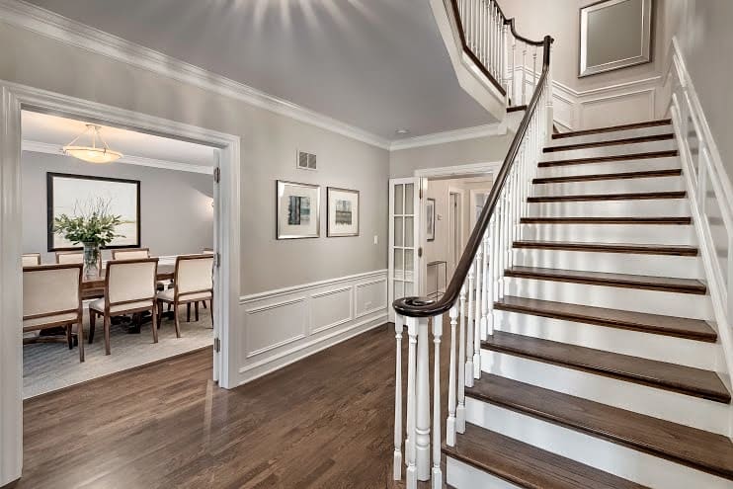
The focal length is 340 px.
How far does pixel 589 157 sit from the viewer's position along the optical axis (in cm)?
295

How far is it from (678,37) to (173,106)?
157 inches

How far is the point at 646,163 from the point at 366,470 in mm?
2919

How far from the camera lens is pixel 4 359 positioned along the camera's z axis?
6.00 feet

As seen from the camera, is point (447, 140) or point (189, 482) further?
point (447, 140)

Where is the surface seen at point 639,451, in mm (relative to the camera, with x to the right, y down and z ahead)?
(1062, 806, 1338)

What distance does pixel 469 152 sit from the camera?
13.7 feet

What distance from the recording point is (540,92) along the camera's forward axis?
9.57 ft

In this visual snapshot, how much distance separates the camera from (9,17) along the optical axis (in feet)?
5.97

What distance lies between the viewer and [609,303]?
77.8 inches

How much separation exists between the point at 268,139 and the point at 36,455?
2.74 meters

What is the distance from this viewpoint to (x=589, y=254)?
2.25 metres

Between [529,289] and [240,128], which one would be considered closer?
[529,289]

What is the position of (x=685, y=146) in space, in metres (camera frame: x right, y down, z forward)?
(2.10, -0.65, 2.27)

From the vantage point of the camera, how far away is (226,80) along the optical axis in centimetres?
280

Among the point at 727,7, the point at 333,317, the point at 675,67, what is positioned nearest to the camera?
the point at 727,7

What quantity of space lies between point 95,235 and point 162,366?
1.98 meters

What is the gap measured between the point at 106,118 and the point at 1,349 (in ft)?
4.73

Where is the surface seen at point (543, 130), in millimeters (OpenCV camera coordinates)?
(1662, -1065, 3227)

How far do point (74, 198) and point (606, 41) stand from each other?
7.86 m

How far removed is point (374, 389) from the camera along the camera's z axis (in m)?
2.92

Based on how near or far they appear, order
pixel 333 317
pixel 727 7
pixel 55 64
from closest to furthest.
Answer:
pixel 727 7 → pixel 55 64 → pixel 333 317

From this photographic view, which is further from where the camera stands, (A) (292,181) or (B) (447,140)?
(B) (447,140)
